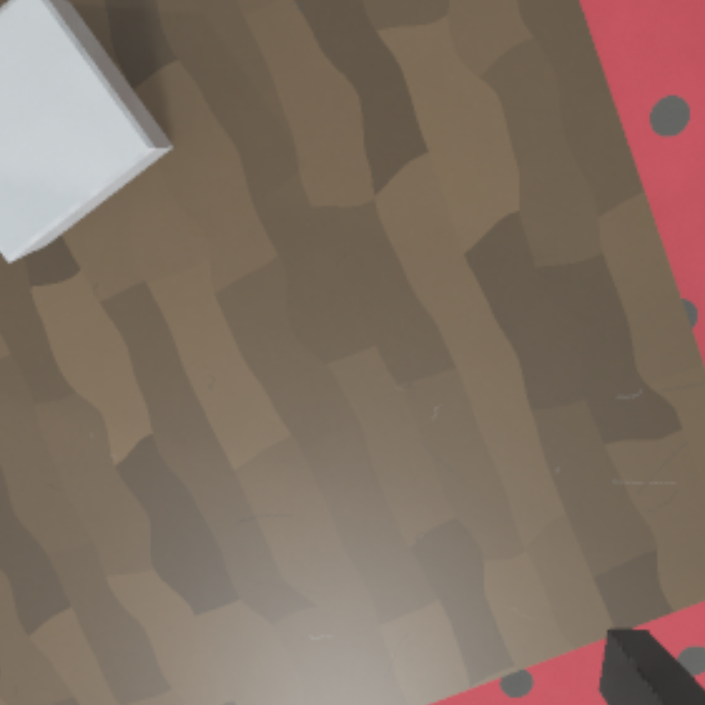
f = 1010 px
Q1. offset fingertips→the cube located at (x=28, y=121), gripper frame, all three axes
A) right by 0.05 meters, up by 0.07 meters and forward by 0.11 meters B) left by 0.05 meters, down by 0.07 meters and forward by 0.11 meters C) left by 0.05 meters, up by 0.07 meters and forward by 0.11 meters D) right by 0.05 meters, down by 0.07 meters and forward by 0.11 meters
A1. C) left by 0.05 meters, up by 0.07 meters and forward by 0.11 meters

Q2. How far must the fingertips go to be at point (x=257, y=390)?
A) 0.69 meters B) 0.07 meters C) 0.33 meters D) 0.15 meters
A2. D) 0.15 meters

